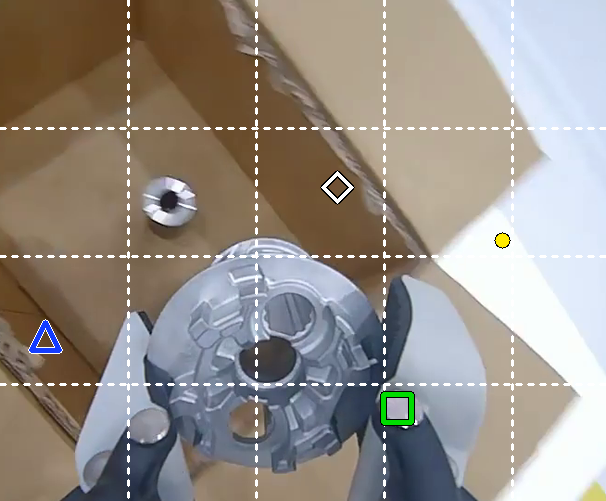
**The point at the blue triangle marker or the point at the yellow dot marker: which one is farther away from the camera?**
point at the yellow dot marker

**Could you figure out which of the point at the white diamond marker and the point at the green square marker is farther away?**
point at the white diamond marker

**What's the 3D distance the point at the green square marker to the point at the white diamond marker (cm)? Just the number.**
25.2

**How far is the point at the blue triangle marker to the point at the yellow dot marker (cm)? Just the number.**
45.9

